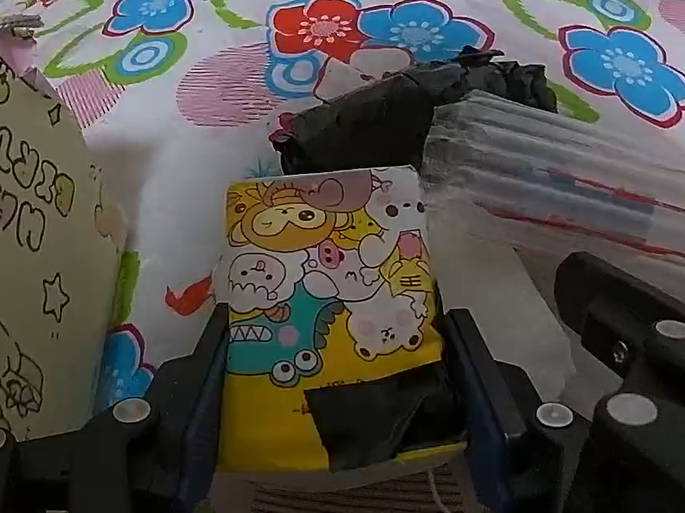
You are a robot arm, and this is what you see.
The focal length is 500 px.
### Say the depth of the cartoon-print pouch at pixel <334, 380>.
95 mm.

### Width across the cartoon-print pouch at pixel <334, 380>, please.
44 mm.

